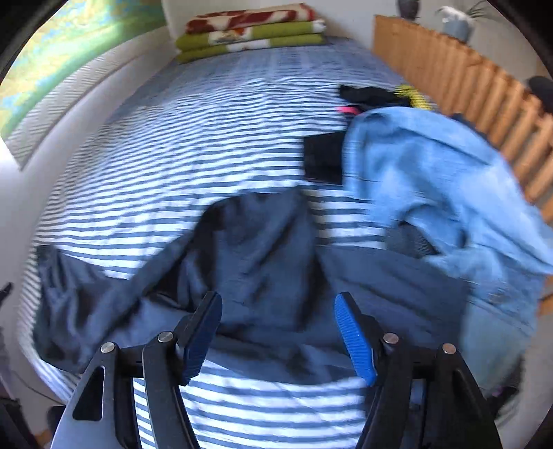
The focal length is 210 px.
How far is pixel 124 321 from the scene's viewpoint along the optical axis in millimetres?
250

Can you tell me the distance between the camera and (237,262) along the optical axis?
272 millimetres

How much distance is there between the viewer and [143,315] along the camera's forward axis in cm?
25.0

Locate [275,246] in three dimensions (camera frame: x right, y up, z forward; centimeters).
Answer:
(-0.4, -1.1, 27.4)

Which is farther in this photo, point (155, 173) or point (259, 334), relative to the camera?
point (155, 173)

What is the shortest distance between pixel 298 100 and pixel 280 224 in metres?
0.38

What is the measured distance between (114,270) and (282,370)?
0.33 meters

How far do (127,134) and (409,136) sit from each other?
0.79 m

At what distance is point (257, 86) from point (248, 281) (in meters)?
0.59

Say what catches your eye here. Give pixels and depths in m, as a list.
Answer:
- pants (255, 248): 0.275 m
- light blue garment (432, 179): 0.218 m

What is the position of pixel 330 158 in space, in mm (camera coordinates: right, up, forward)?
(82, 124, 311)

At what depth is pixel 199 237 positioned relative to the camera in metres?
0.29

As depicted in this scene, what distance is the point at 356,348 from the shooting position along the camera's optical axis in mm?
80

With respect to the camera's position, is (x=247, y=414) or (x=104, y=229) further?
(x=104, y=229)

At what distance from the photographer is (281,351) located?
220 millimetres

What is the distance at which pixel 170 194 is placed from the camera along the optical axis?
0.36 m

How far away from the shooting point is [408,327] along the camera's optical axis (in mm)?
190

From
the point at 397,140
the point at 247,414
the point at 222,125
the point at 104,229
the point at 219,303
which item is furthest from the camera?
the point at 222,125
